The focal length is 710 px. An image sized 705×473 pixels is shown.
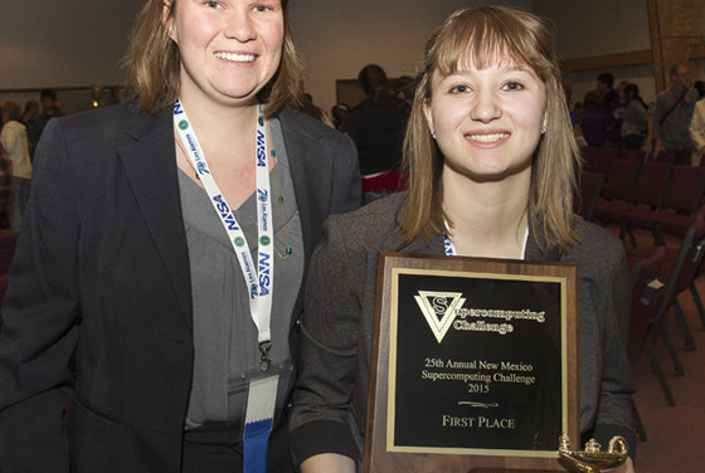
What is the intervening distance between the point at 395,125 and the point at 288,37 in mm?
4192

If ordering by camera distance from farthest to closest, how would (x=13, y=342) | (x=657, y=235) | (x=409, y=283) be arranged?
(x=657, y=235) > (x=13, y=342) > (x=409, y=283)

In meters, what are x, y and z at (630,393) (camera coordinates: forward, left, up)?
(1.46, -0.57, -0.32)

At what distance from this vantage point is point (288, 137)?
1.65 meters

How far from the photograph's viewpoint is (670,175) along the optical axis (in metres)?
8.21

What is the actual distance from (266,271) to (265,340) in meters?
0.14

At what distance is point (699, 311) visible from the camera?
572 centimetres

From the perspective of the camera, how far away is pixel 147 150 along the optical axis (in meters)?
1.45

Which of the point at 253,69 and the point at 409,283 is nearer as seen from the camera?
the point at 409,283

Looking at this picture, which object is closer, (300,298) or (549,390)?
(549,390)

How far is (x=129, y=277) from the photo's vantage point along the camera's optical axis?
54.5 inches

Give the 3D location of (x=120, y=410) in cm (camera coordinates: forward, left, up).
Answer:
(142, 47, -35)

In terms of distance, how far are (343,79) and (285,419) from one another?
17168 millimetres

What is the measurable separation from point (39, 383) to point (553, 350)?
102cm

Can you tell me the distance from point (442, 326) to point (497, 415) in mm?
172

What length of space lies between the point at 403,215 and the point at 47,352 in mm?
788

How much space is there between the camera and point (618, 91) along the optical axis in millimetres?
13459

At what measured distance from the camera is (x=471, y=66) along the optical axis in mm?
1299

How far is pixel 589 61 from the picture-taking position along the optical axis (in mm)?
17032

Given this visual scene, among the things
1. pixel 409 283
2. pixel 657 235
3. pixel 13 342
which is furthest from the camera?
pixel 657 235

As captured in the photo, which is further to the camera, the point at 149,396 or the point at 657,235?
the point at 657,235

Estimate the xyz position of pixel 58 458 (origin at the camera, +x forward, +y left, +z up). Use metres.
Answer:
(1.46, 0.61, -0.46)

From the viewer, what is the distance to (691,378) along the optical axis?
187 inches
